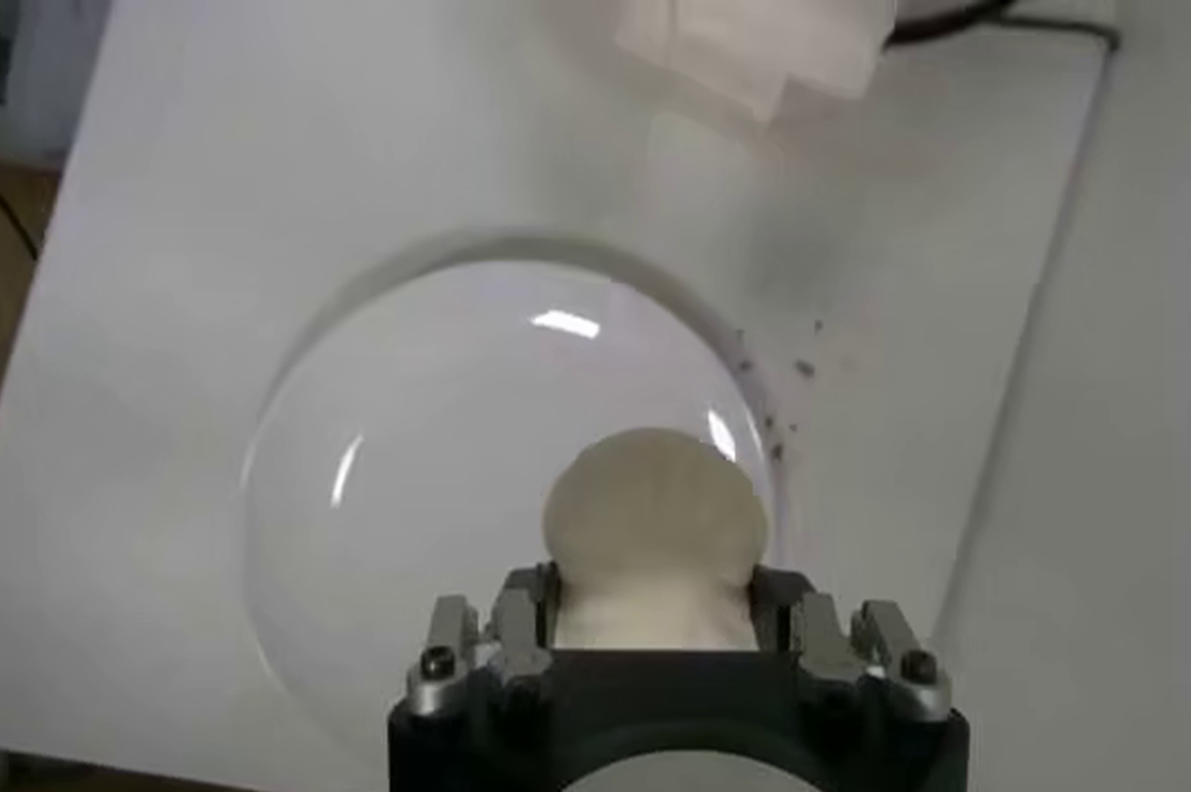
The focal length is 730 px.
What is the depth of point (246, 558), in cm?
39.8
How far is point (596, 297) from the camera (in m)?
0.42
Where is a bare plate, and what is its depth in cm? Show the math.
Position in the image: (390, 532)
Edges: (256, 635), (678, 315)
Span in the image = √((678 − 256)² + (635 − 315)²) = 530 px
Actual span ≈ 29.3 cm
Depth = focal length × actual span ÷ span in the image = 730 × 29.3 ÷ 530 = 40.4 cm
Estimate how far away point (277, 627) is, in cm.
39.9
